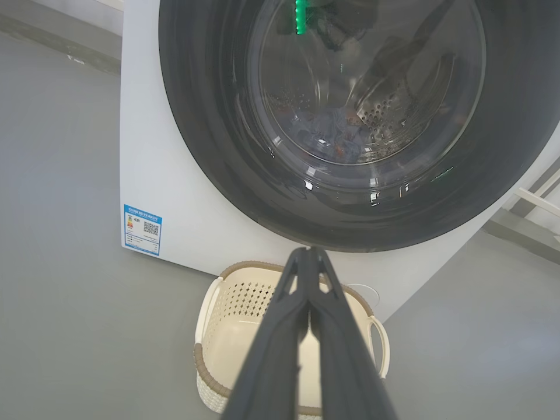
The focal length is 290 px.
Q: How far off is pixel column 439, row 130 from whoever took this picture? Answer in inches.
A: around 14.6 in
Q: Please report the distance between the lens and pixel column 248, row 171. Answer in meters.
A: around 0.419 m
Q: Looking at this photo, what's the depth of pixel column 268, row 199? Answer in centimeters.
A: around 43.2 cm
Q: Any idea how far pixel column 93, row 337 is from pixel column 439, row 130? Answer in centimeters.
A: around 61.6 cm
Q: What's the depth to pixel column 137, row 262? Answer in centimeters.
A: around 61.0 cm
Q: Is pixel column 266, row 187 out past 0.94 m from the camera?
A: nope
